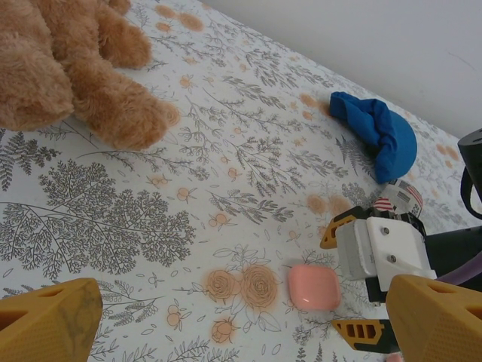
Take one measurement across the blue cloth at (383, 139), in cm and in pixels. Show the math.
True size ~ 15.8 cm
Edges: (354, 96), (406, 172)
Apparent size = sqrt((406 - 354)**2 + (172 - 96)**2) = 92 px
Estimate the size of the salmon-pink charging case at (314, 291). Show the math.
True size ~ 4.3 cm
Edges: (314, 265), (314, 309)
Apparent size = 309 - 265 = 44 px
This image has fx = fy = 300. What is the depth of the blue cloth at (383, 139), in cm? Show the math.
Distance = focal length * true size / apparent size = 300 * 15.8 / 92 = 51.5 cm
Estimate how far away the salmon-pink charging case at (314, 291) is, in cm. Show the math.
Distance = focal length * true size / apparent size = 300 * 4.3 / 44 = 29.3 cm
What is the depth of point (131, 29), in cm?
34.0
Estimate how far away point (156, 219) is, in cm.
28.3
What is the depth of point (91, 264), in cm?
24.0
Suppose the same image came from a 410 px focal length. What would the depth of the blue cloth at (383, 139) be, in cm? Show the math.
Distance = focal length * true size / apparent size = 410 * 15.8 / 92 = 70.4 cm
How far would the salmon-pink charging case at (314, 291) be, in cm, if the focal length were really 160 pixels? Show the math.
Distance = focal length * true size / apparent size = 160 * 4.3 / 44 = 15.6 cm
